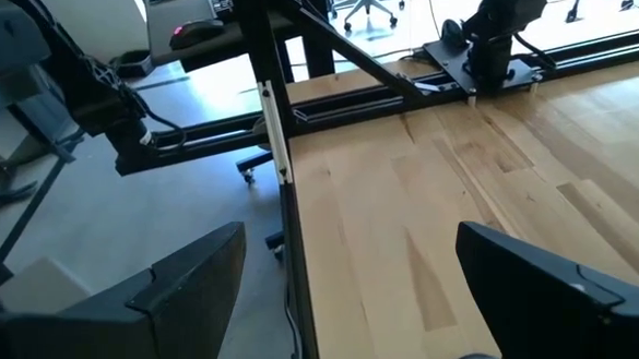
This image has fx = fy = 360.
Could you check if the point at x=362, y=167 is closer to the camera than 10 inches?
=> No.
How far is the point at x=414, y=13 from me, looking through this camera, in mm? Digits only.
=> 3124
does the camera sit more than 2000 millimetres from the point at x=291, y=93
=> No.
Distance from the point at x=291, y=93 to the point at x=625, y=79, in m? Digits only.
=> 0.564
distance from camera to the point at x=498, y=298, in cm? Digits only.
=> 8.6
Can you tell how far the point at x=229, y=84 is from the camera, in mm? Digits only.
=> 2651
